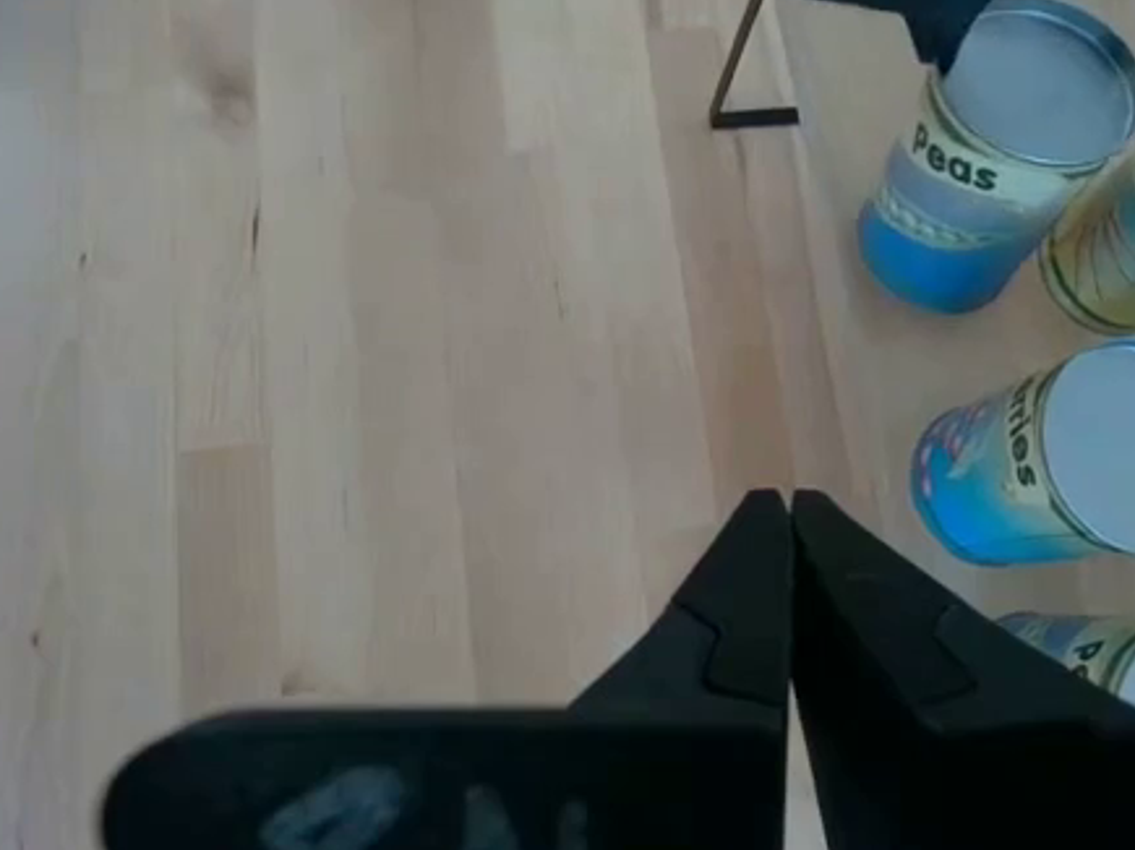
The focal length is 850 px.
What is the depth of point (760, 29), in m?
0.558
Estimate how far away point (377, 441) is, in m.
0.458
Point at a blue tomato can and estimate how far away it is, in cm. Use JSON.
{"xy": [1084, 465], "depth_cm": 25.5}
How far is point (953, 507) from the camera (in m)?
0.315
